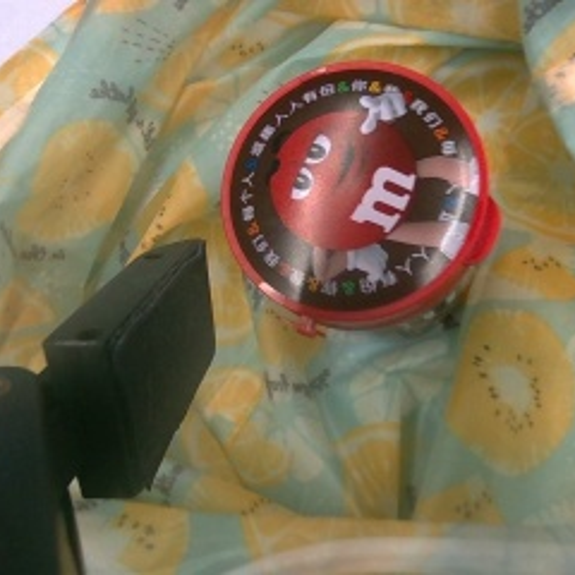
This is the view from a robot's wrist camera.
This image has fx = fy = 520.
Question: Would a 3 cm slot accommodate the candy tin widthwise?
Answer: no

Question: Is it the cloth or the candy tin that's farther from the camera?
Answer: the cloth

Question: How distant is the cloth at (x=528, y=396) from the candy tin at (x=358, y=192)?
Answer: 8.0 cm

